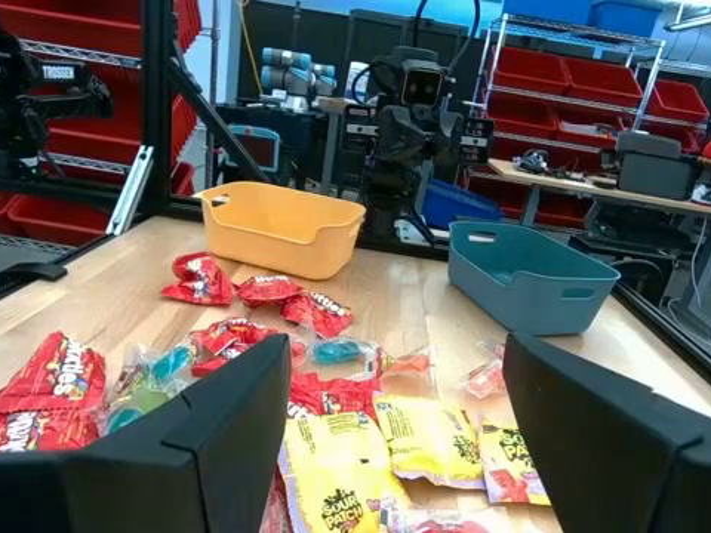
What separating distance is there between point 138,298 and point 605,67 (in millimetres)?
3592

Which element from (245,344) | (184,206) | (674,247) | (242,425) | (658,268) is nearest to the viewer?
(242,425)

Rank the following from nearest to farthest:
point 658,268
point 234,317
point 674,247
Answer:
point 234,317, point 658,268, point 674,247

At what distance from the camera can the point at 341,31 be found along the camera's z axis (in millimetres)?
3134

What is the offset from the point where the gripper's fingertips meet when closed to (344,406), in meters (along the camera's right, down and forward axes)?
(-0.018, 0.083, 0.241)

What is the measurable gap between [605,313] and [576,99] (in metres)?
3.05

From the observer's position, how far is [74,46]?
1528 millimetres

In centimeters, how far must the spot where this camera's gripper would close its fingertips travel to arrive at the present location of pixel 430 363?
36.8

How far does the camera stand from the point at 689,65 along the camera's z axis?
3.33m

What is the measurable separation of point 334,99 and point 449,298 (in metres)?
2.20

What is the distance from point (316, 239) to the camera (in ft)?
1.89

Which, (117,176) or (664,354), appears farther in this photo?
(117,176)

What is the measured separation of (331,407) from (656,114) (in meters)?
3.81

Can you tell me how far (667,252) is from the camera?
295.0cm

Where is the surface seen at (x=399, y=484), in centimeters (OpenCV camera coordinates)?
(2.7, 13.6, 29.8)

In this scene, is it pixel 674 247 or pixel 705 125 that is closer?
pixel 674 247

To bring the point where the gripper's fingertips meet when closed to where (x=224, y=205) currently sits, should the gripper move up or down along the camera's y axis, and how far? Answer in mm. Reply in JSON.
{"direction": "up", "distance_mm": 106}

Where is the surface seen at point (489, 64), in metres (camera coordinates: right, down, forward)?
(0.935, -1.412, 3.356)

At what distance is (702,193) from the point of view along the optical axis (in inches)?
111.25

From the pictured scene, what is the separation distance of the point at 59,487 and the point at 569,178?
2.97 m

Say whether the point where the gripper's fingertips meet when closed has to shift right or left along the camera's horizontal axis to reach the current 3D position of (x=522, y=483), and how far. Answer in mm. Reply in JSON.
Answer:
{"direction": "right", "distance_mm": 103}

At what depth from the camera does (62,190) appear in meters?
0.76

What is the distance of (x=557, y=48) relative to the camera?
3370 mm

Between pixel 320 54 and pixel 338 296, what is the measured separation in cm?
297.8

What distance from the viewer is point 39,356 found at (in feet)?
1.12

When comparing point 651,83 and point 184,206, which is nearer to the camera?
point 184,206

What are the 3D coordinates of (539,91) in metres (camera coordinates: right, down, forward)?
(1.248, -1.188, 3.252)
